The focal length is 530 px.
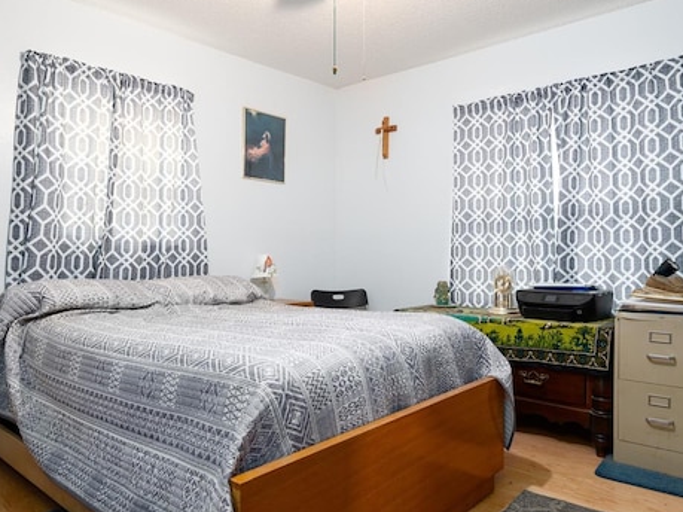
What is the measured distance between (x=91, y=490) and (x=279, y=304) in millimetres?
1803

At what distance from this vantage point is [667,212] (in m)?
3.08

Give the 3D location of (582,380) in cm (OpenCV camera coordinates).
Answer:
(129, 67, 287)

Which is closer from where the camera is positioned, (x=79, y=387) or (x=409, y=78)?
(x=79, y=387)

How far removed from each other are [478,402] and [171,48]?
9.90ft

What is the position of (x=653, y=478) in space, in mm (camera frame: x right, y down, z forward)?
(1441, 1027, 2467)

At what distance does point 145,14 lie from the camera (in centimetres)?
331

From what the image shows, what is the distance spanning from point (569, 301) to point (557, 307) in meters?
0.07

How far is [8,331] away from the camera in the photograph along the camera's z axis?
2.36 m

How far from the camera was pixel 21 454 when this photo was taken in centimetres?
225

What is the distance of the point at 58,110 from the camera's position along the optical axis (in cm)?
300

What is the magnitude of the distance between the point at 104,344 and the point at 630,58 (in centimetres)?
330

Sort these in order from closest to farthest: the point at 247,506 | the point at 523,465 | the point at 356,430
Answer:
the point at 247,506 → the point at 356,430 → the point at 523,465

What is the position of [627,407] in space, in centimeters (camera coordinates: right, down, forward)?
(141, 75, 264)

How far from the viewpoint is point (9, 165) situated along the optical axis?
9.39 feet

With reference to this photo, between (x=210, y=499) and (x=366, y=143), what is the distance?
3734 millimetres

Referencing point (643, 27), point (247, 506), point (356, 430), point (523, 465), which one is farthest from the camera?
point (643, 27)

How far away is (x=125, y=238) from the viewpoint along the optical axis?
129 inches

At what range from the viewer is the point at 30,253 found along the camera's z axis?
2872 mm

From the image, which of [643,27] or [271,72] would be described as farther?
[271,72]

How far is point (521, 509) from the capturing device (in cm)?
217

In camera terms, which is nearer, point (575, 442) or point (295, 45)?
point (575, 442)

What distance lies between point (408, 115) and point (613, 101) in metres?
1.56
